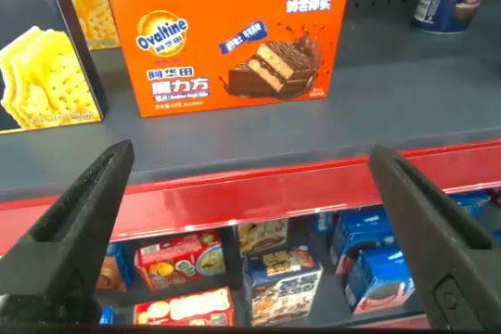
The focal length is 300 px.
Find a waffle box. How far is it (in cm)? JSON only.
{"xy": [249, 58], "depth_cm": 24.3}
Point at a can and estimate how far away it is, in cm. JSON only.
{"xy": [443, 17], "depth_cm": 38.0}
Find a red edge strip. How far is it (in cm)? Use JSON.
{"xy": [210, 200], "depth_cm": 21.9}
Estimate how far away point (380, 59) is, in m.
0.344
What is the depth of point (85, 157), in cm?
23.4
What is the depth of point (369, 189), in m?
0.231
